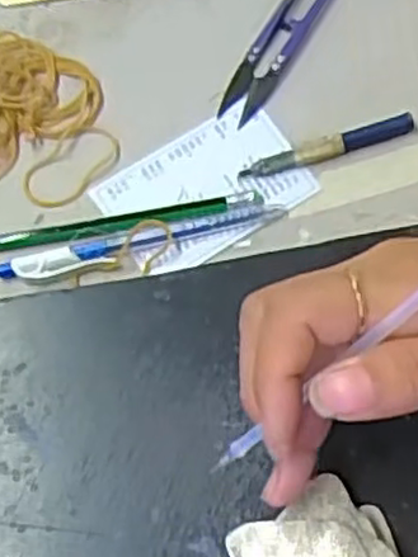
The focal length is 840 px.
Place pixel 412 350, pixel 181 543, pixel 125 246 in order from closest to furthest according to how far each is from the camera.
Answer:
pixel 412 350, pixel 181 543, pixel 125 246

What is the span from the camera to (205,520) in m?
0.313

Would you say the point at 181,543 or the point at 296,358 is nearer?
the point at 296,358

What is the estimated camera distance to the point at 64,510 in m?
0.318

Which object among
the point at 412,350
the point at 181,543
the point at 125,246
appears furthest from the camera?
the point at 125,246

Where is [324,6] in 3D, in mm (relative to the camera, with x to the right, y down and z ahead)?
(61, -141, 451)

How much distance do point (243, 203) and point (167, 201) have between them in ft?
0.125

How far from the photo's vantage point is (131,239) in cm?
40.7

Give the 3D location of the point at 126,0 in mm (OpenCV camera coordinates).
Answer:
(-43, -146, 464)

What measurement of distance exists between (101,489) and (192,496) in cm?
3.6

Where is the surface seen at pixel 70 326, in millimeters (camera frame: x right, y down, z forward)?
(-57, 20, 347)

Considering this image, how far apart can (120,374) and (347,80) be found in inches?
7.70

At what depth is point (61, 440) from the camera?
32.9 centimetres

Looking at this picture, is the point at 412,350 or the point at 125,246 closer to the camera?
the point at 412,350

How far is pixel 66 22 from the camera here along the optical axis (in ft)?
1.518

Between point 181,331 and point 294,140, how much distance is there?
0.129m

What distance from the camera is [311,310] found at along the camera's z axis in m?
0.233

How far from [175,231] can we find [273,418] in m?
0.180

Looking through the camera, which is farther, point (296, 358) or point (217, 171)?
point (217, 171)

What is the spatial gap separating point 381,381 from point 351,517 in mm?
85

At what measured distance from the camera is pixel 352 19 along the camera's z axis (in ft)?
1.467

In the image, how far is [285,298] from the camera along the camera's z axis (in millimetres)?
236

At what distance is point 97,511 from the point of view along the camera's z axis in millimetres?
317
